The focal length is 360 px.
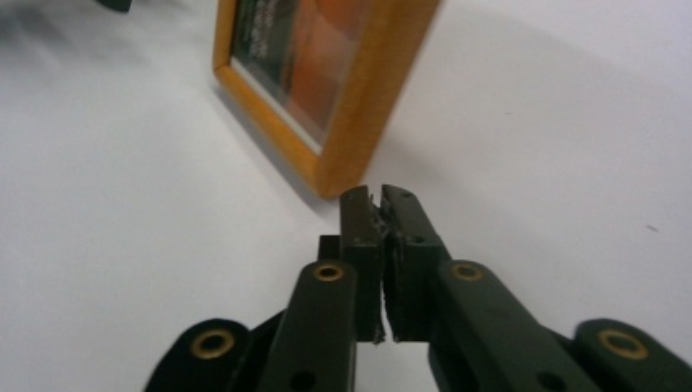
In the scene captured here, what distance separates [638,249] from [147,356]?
0.644 ft

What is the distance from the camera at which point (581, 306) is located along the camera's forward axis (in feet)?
0.433

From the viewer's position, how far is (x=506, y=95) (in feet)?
0.661

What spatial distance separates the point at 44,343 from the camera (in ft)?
0.433

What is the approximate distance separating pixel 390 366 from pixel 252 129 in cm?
13.8

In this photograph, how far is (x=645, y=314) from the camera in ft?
0.424

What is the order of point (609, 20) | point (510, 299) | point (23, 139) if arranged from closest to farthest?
point (510, 299) → point (23, 139) → point (609, 20)

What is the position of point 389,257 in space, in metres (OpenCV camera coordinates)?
(0.010, 0.014, 0.081)

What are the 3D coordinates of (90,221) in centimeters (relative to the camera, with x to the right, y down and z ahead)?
(-11.9, 1.2, 16.5)

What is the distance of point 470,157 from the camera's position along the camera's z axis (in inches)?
6.92

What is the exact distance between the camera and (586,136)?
181 millimetres

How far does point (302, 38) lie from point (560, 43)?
18.0 cm

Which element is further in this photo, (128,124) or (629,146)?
(128,124)

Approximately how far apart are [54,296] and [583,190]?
232 mm

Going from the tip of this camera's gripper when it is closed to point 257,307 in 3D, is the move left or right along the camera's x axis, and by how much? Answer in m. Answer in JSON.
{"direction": "left", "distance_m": 0.043}

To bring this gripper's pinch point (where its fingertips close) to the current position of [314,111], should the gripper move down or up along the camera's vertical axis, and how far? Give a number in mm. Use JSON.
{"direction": "up", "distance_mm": 42}

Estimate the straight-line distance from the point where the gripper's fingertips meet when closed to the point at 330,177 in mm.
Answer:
42

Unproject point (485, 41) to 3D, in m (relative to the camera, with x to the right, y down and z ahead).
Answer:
(0.093, -0.102, 0.233)

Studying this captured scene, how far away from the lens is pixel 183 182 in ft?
0.580

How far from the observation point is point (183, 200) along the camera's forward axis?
17.1 centimetres

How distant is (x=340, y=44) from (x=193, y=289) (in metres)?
0.112

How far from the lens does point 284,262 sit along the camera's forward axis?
5.81 inches

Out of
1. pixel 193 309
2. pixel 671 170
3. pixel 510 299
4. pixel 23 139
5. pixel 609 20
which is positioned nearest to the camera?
pixel 510 299

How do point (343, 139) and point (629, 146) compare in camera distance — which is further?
point (629, 146)

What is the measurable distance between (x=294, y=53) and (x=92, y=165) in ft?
0.406

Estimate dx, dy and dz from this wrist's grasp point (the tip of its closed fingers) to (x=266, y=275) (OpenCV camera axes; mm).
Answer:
(-41, 26, 32)

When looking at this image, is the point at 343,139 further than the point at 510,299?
Yes
